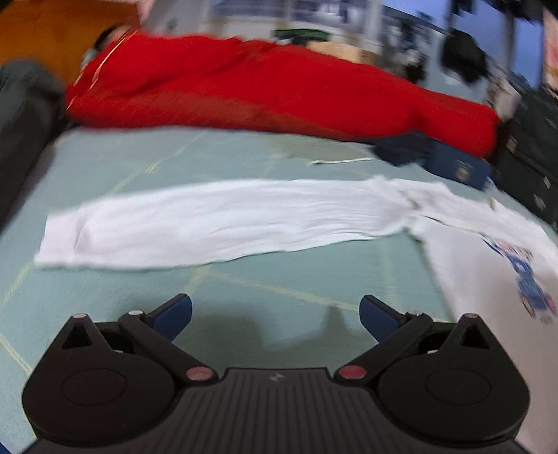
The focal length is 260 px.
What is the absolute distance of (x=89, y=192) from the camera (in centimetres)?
26.1

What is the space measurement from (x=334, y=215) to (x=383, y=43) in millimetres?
2341

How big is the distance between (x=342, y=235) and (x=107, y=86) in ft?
2.079

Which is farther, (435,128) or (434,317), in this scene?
(435,128)

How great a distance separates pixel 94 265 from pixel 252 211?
0.166m

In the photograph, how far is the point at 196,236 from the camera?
0.746ft

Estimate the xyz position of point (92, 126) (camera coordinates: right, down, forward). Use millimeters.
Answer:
(-446, -265, 473)

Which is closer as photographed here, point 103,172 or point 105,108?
point 103,172

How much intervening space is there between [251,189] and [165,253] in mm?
139

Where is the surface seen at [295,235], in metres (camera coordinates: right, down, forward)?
(0.018, 0.000, 0.248)

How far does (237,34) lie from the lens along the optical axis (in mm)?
1830

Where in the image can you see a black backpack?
(530, 154)

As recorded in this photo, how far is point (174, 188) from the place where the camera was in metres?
0.280

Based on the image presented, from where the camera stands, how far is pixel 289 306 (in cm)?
18.3

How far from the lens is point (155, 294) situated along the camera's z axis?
171 mm

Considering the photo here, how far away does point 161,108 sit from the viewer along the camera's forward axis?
46.2 cm

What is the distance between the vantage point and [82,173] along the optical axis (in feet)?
0.985

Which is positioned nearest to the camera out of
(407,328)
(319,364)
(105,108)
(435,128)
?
(407,328)
